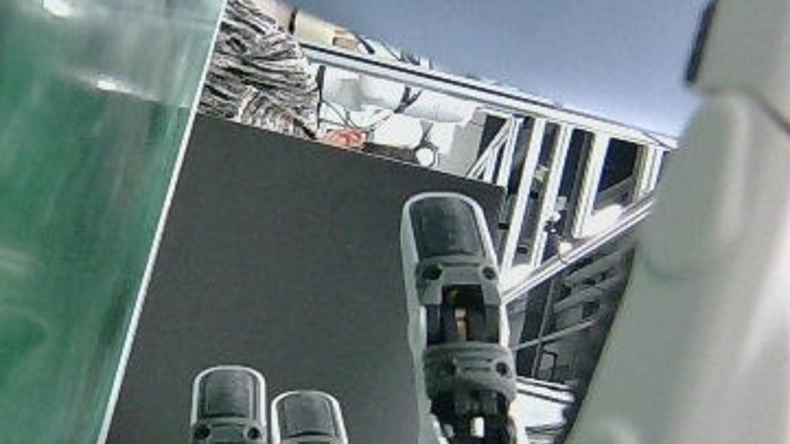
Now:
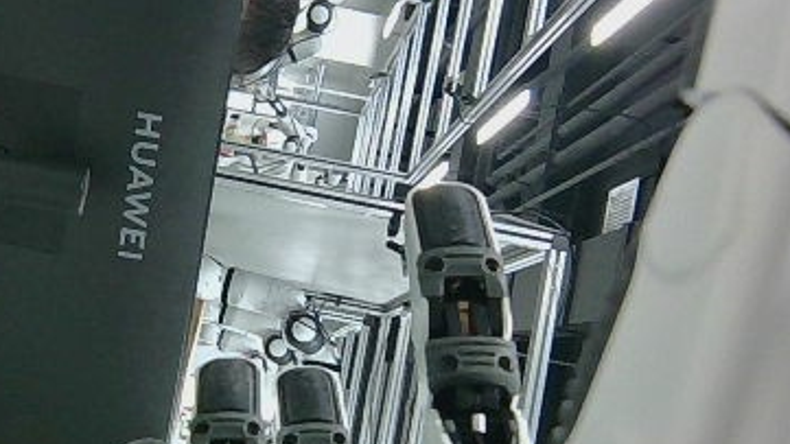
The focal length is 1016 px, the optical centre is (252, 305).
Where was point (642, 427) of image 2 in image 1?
on the gripper
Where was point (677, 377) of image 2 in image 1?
on the gripper
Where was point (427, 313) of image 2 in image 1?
moved
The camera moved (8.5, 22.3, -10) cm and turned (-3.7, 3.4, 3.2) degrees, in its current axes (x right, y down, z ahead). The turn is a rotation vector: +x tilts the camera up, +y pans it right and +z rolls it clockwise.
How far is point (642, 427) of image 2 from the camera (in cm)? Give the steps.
In image 1: it moves with the camera, so can't triangulate
Depth ≈ 7.1 cm
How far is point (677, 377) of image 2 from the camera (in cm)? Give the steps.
In image 1: it moves with the camera, so can't triangulate
Depth ≈ 7.0 cm
